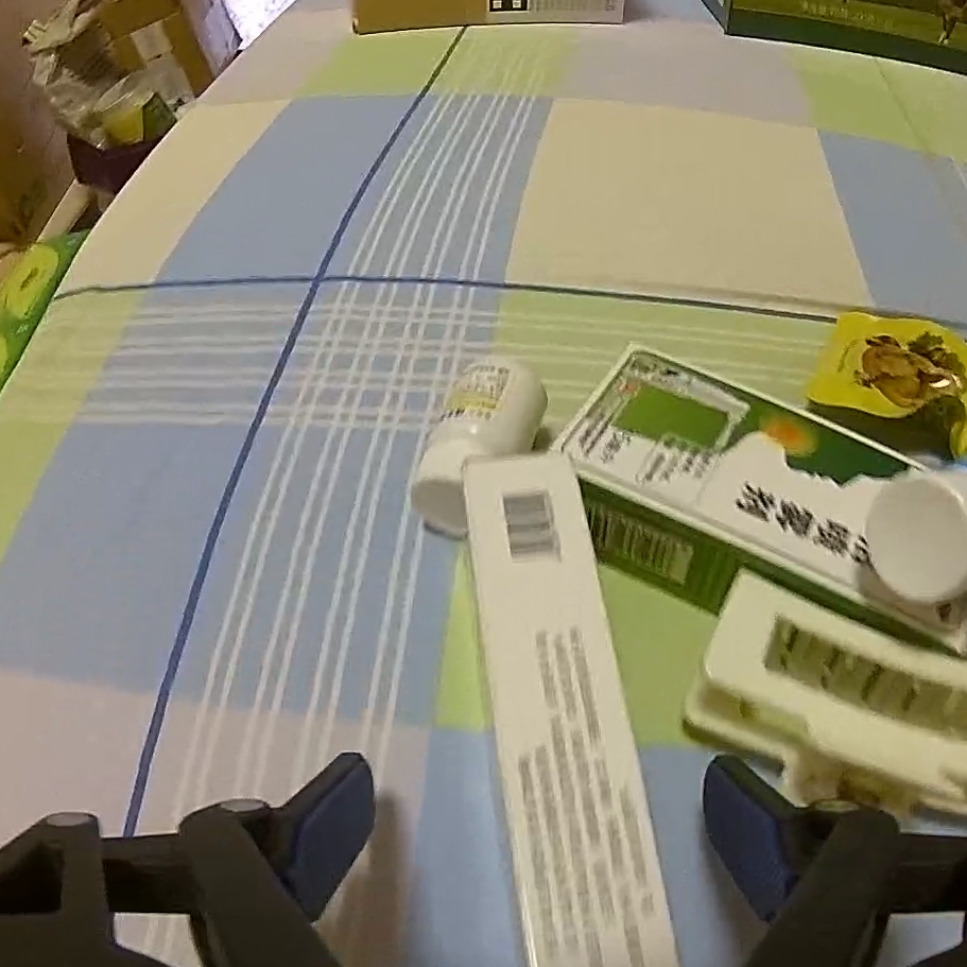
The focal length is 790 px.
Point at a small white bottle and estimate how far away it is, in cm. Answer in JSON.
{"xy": [480, 431], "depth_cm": 20.6}
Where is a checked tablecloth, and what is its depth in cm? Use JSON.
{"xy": [310, 495], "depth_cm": 22.7}
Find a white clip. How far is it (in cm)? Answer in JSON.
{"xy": [870, 719], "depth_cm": 16.1}
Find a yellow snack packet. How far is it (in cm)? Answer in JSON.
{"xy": [934, 379], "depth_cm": 23.6}
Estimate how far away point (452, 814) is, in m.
0.177
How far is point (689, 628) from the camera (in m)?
0.204
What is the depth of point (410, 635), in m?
0.203
